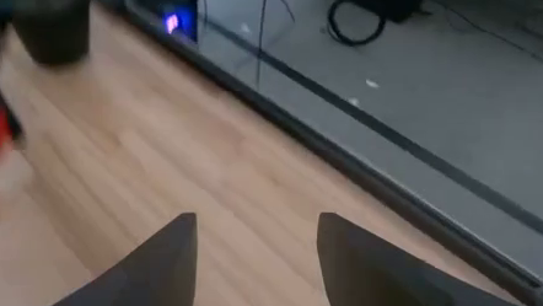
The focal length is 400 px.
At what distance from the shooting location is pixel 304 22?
2263 millimetres

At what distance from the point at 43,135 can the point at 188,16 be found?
79.9cm

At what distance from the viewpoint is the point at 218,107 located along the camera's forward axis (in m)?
0.521

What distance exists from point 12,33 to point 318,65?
5.269 ft

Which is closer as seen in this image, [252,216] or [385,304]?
[385,304]

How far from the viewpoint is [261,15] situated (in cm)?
225.9

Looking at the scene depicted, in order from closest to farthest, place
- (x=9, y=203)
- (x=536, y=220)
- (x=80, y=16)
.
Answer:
1. (x=9, y=203)
2. (x=80, y=16)
3. (x=536, y=220)

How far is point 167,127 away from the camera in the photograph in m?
0.487

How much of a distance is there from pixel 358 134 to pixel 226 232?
1.413 m

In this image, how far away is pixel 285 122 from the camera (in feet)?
1.649

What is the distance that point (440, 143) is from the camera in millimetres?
1780

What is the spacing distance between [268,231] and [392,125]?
1506 millimetres

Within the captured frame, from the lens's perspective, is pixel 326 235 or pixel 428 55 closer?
pixel 326 235

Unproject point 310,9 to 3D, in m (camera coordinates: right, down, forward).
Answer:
(0.218, -0.834, 2.358)

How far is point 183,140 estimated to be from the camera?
47.6 centimetres

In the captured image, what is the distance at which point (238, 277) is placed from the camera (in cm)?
37.8

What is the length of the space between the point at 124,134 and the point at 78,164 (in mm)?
66

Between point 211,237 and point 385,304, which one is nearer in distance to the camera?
point 385,304

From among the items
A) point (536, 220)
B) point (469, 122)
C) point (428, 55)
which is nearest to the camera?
point (536, 220)

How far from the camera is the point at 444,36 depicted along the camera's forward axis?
7.645ft

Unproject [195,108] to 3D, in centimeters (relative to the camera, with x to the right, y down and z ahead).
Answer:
(-10.0, -5.8, 51.5)

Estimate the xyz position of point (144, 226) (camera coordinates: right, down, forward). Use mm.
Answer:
(-130, 75, 394)

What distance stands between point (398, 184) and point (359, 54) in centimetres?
177.8
